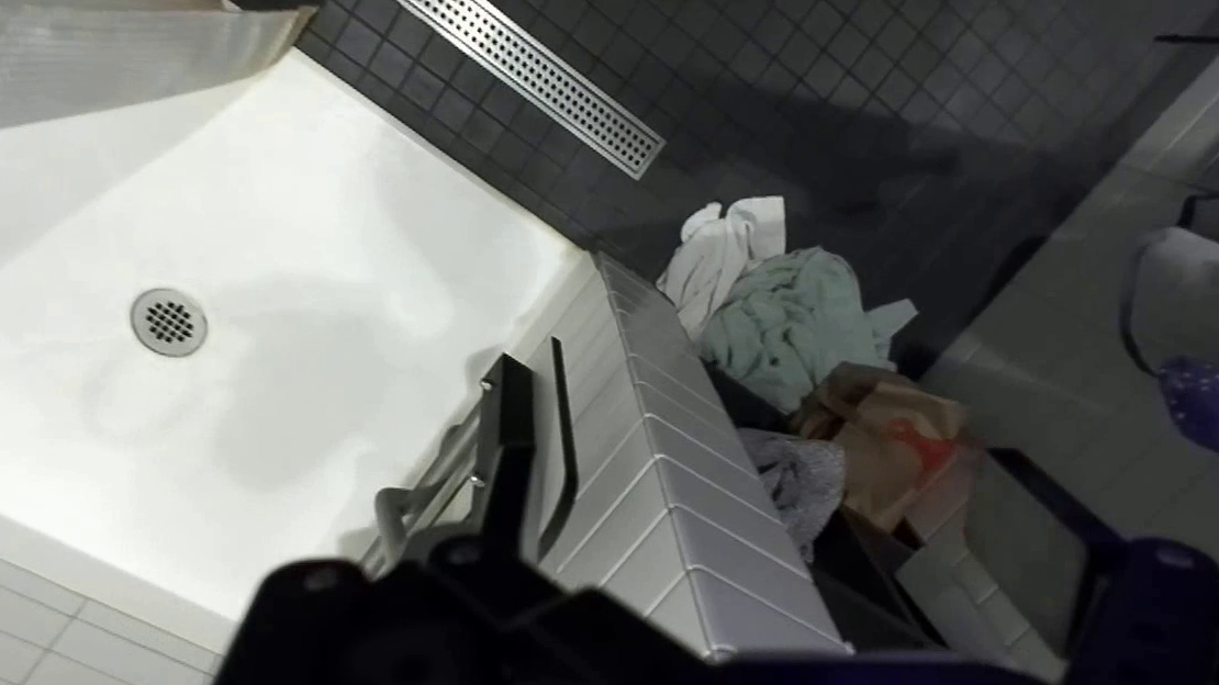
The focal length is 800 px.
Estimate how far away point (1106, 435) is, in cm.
103.5
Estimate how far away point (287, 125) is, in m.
1.21
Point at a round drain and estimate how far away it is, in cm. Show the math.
Location: (165, 314)
Opposite edges: (132, 322), (205, 322)
Size in pixels = 205 − 132 = 73 px
Actual size ≈ 11.9 cm
Depth = focal length × actual size ÷ size in pixels = 800 × 11.9 ÷ 73 = 130.4 cm
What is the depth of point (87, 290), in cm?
129.6
